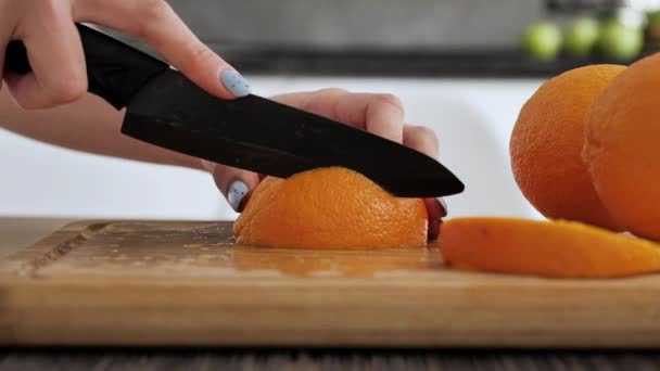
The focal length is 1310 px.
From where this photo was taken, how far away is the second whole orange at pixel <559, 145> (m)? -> roughly 0.625 m
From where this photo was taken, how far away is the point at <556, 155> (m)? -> roughly 0.626 m
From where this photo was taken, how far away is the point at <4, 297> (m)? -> roughly 0.528 m
